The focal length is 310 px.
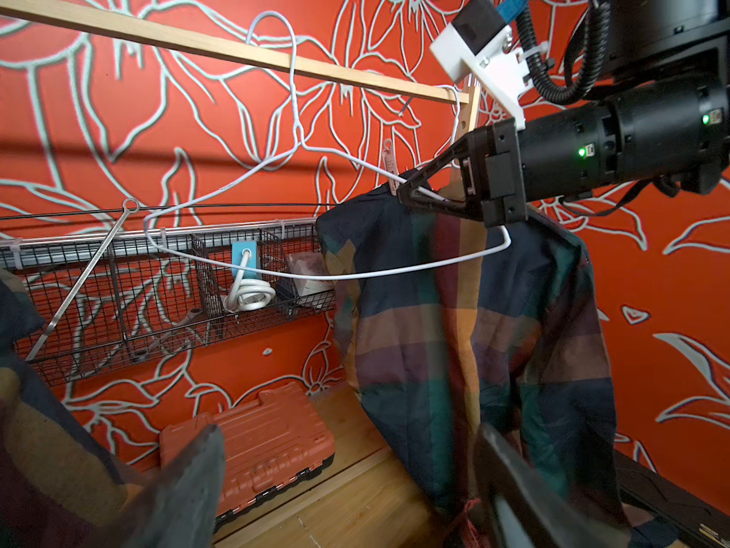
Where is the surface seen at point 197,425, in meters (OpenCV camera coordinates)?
(-0.310, 0.261, 0.558)

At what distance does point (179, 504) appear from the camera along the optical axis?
0.231 ft

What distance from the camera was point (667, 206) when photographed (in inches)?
23.32

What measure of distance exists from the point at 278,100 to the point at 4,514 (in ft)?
1.800

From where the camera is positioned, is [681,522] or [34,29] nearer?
[34,29]

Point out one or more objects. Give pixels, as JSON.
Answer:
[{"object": "pink clothespin", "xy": [388, 166]}]

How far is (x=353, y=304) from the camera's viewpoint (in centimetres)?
46.1

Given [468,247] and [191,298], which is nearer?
[468,247]

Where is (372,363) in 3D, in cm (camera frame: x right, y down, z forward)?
(1.0, 12.4, 46.3)

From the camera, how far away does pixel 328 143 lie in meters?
0.609

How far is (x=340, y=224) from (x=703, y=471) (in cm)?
79.9

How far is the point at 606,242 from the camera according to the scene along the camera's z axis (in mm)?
673

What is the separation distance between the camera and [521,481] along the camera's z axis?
7.3cm

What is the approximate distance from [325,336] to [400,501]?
0.346 metres

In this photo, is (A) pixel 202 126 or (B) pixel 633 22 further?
(A) pixel 202 126

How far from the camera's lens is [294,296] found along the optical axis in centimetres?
50.3

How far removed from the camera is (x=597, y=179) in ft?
0.693

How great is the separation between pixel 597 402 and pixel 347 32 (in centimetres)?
71.1
